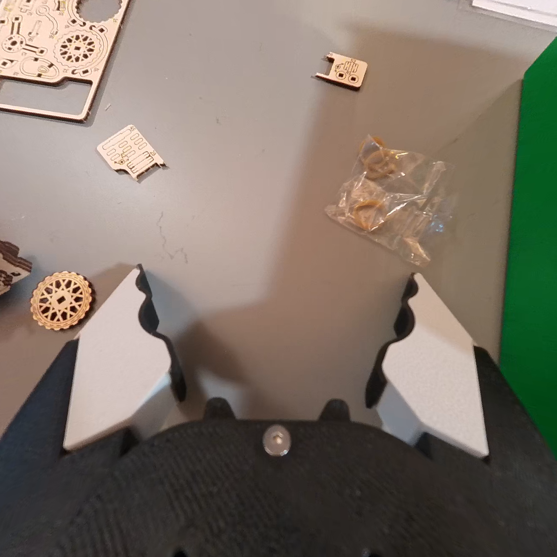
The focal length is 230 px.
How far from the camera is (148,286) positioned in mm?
116

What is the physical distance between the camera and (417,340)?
0.079 m

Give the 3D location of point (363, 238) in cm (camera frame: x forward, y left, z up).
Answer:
(14.6, -5.3, 2.5)

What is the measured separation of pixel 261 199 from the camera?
150mm

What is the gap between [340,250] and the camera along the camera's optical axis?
14.5cm

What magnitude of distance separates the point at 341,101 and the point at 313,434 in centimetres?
19.7

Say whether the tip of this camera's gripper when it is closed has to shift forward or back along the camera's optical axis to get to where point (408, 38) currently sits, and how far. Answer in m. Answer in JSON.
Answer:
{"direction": "forward", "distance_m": 0.021}

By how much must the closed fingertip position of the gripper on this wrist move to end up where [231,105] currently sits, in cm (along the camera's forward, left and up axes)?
(0.9, 3.3, 10.5)

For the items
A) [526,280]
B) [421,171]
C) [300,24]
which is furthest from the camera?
[300,24]

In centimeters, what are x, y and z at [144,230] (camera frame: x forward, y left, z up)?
(14.6, 8.3, 3.0)

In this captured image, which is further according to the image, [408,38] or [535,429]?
[408,38]

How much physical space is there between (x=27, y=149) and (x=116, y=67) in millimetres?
83

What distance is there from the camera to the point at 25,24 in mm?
169

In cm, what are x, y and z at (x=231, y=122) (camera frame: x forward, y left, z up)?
(16.0, 3.2, 10.7)

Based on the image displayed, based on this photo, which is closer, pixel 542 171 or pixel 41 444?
pixel 41 444

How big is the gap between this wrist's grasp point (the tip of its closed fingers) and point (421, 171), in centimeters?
11.0

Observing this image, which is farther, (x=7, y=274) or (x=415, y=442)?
(x=7, y=274)

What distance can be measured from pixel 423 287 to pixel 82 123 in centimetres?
23.1

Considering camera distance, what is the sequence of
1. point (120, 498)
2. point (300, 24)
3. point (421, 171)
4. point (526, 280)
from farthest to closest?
point (300, 24) → point (421, 171) → point (526, 280) → point (120, 498)

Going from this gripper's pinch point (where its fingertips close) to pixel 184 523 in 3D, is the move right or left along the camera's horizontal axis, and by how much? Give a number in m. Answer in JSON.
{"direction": "left", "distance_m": 0.016}

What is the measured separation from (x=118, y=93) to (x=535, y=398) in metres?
0.300

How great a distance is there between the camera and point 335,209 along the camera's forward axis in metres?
0.150

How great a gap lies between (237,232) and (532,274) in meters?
0.164

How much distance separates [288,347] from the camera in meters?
0.134

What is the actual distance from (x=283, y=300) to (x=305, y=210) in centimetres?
5.9

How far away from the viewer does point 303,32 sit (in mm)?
174

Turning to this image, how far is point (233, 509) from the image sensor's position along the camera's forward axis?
0.041 meters
